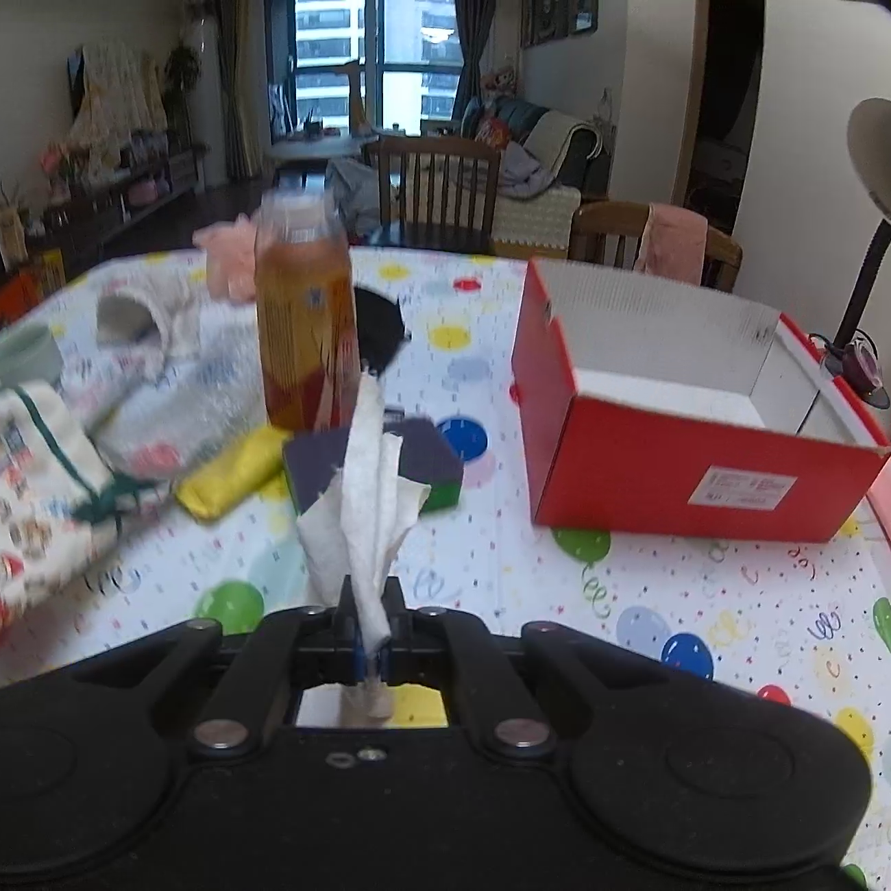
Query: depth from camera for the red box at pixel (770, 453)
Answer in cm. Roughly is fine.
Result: Around 24cm.
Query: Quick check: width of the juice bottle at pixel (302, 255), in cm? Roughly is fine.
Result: 6cm wide.
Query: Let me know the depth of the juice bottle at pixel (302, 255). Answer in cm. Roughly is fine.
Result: The juice bottle at pixel (302, 255) sits about 28cm away.
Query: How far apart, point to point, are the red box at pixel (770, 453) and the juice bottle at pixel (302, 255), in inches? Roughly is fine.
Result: That's roughly 12in.
